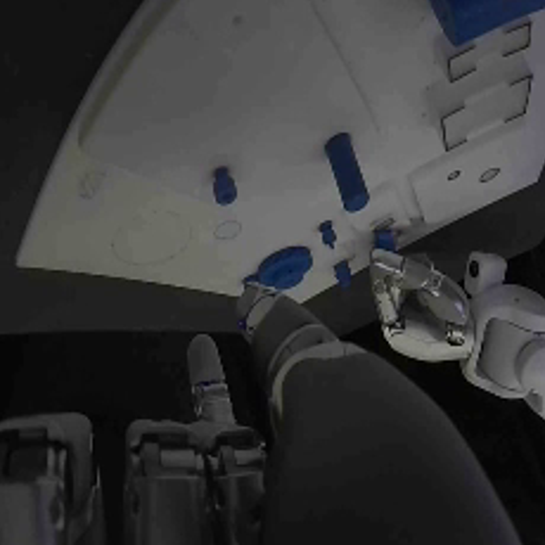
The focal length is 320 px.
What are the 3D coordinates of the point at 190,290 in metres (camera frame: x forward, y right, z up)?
(0.343, -0.089, -0.013)

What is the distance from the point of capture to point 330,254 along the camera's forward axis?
1.234 ft

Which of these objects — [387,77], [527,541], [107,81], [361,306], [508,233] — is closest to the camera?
[107,81]

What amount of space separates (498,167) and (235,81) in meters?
0.274

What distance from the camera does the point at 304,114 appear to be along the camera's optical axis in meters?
0.172

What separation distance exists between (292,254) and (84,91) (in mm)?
229

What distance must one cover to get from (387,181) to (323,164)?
92 mm

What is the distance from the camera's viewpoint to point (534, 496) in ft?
2.750

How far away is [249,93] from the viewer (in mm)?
150

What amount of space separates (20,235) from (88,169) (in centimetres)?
7.2

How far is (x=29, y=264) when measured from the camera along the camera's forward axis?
20.0 cm

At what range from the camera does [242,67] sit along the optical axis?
137 mm

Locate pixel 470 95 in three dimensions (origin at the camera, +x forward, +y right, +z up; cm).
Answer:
(17.5, 12.1, 9.8)

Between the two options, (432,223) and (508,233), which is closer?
(432,223)

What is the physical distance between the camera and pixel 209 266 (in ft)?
1.014

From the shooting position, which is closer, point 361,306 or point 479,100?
point 479,100

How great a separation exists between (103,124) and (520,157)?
1.147 feet

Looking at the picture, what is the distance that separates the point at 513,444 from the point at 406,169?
1209 millimetres

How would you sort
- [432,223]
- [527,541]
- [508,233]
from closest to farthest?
[432,223] → [508,233] → [527,541]

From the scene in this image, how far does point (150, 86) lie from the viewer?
12.8 cm

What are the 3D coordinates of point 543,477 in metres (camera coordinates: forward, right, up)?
(0.852, 1.091, -0.565)

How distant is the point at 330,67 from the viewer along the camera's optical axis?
15.1 centimetres

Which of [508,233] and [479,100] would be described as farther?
[508,233]
